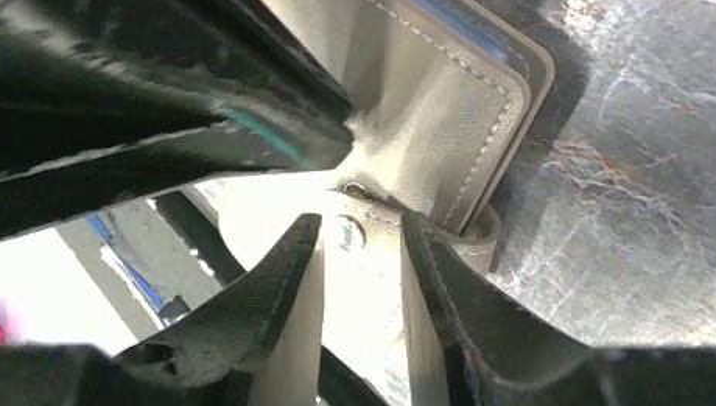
[request] I need to know if point (140,156) is closer than 73 mm to the camera. Yes or no?
[reply] no
[request] Say the depth of point (699,3). (Unit: mm) Digits only.
[reply] 105
[request] Compute the depth of point (87,291) in camera coordinates. (Unit: mm) Digits only.
[reply] 416
